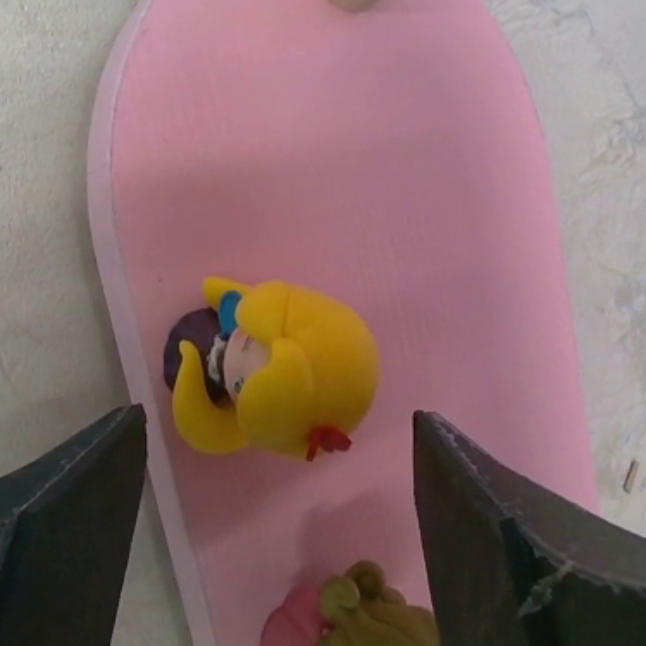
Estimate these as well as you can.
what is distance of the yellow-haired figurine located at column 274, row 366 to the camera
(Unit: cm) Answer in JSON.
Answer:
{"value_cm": 12.5}
